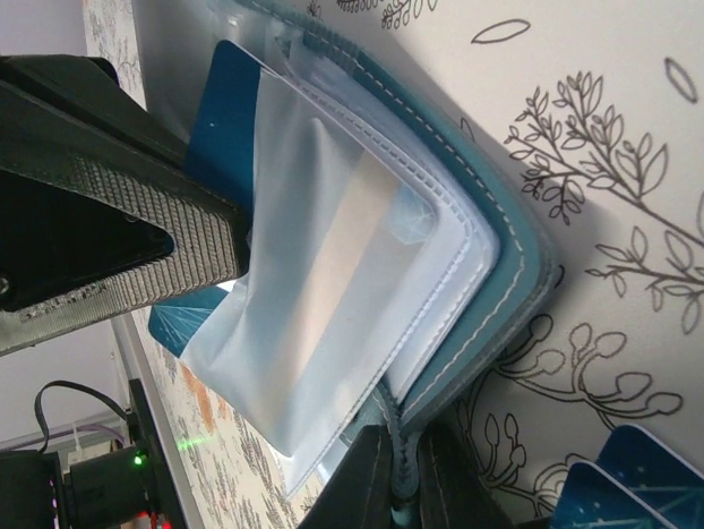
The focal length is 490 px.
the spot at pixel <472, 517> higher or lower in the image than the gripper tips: lower
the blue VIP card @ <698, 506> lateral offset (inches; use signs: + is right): +1.3
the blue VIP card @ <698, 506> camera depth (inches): 2.2
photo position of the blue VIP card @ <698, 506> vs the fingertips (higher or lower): lower
